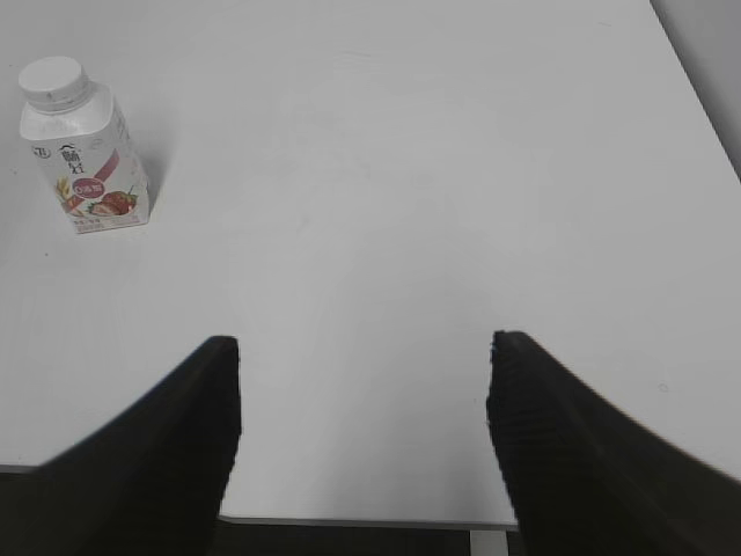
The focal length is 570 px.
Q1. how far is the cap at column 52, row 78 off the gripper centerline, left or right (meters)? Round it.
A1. 0.19 meters left to line up with the cap at column 52, row 78.

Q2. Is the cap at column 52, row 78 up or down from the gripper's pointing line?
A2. To aim directly at the cap at column 52, row 78, the end effector must shift, in its own frame, up.

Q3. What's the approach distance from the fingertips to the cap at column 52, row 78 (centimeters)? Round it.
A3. Still 27 centimeters.

